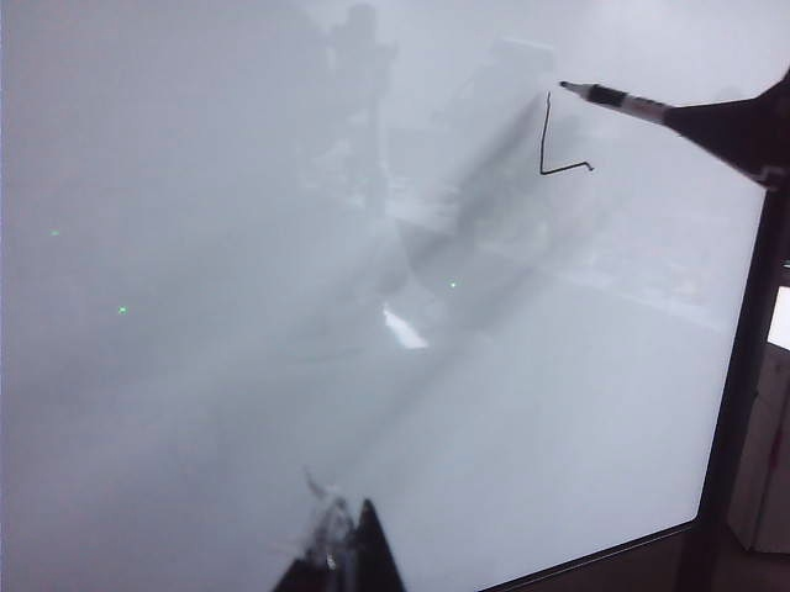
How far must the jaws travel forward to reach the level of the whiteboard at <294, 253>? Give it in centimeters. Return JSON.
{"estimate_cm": 30.6}
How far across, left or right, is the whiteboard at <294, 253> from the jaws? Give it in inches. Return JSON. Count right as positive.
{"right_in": -2.9}
